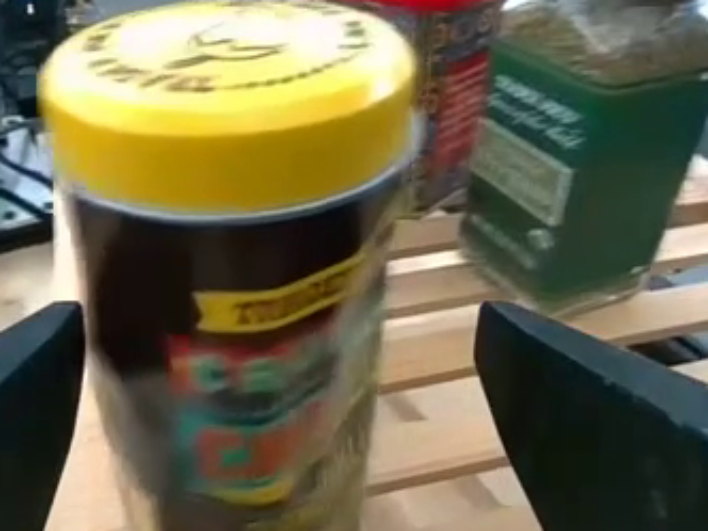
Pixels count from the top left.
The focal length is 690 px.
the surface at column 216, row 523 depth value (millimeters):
110
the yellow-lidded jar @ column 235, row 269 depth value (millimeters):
83
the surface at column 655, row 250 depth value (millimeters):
219
